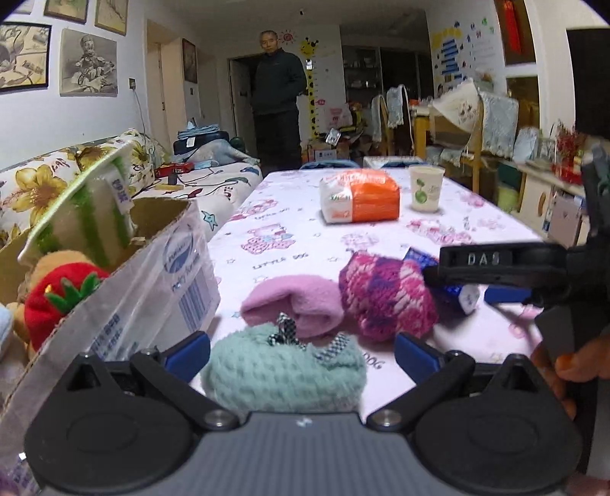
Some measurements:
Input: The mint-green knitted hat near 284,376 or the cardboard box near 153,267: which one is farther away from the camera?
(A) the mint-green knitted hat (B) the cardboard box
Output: (B) the cardboard box
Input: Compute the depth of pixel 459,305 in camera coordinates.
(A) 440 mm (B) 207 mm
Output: (B) 207 mm
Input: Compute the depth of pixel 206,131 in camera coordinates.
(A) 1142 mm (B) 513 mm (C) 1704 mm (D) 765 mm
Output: (C) 1704 mm
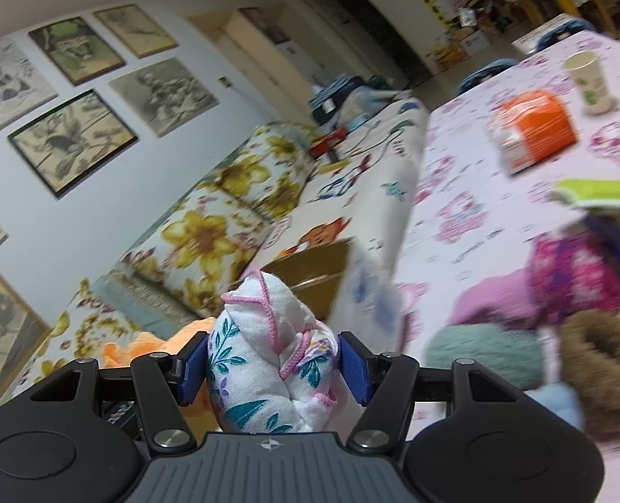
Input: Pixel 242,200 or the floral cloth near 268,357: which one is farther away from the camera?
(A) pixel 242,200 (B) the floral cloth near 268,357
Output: (A) pixel 242,200
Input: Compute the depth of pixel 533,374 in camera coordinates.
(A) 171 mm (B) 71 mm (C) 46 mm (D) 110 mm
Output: (A) 171 mm
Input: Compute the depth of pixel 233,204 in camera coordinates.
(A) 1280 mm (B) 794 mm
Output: (A) 1280 mm
